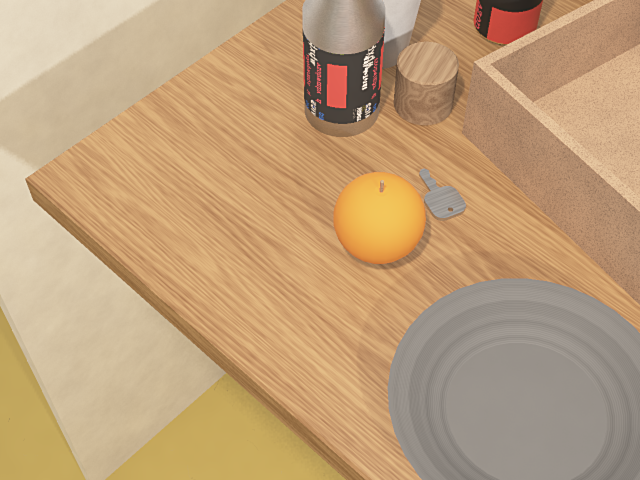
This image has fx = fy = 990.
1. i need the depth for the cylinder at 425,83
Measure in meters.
Roughly 0.733 m from the viewpoint.
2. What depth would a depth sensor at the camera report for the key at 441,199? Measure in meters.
Roughly 0.722 m from the viewpoint.
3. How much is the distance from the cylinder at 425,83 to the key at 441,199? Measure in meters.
Looks like 0.088 m.
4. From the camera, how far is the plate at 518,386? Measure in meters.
Looks like 0.631 m.
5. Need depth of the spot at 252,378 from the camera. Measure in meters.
It's roughly 0.641 m from the lens.
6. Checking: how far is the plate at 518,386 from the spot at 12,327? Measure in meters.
It comes to 0.690 m.
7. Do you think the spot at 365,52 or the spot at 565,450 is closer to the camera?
The spot at 565,450, I think.
